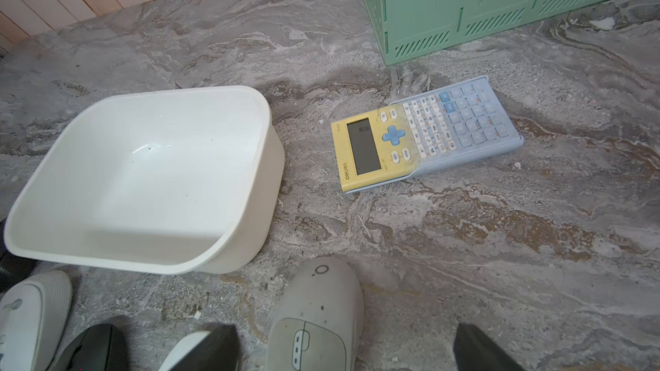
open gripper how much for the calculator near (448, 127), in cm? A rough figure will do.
The calculator near (448, 127): about 8cm.

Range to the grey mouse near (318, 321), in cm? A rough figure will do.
I'd say 18cm.

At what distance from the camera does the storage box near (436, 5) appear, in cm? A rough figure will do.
Depth: 26cm.

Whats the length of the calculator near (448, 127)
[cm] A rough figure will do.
Best guess, 16cm.

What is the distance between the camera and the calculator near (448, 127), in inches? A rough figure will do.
I'd say 10in.

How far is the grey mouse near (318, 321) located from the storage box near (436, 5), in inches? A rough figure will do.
It comes to 12in.

